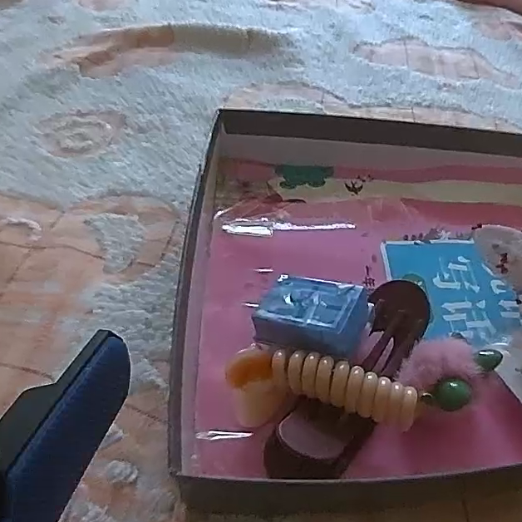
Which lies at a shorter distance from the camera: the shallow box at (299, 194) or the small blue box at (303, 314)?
the small blue box

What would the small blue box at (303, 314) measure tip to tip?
approximately 1.8 inches

